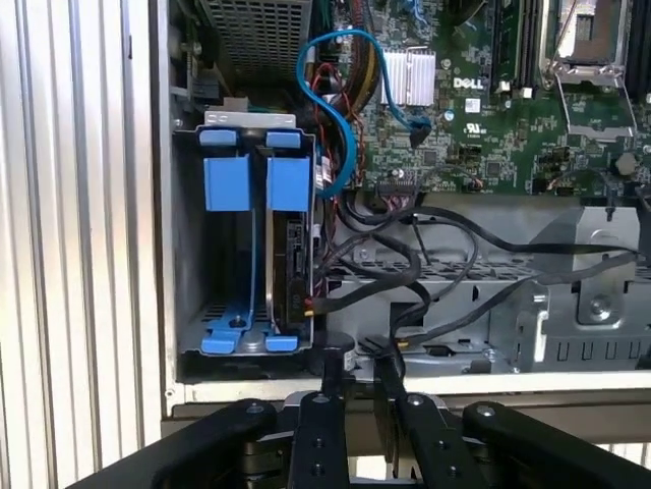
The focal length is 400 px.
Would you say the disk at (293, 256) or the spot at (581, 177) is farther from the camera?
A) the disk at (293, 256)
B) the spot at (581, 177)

B

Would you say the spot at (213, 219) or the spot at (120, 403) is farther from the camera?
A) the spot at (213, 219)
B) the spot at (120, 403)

B

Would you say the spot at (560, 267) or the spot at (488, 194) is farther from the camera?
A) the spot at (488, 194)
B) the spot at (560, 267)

A

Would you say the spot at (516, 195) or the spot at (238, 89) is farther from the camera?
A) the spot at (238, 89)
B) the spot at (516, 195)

B

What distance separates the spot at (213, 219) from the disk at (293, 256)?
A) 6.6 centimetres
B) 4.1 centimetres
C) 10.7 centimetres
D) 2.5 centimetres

C

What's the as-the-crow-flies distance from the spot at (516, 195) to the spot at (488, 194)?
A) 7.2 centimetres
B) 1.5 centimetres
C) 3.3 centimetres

C

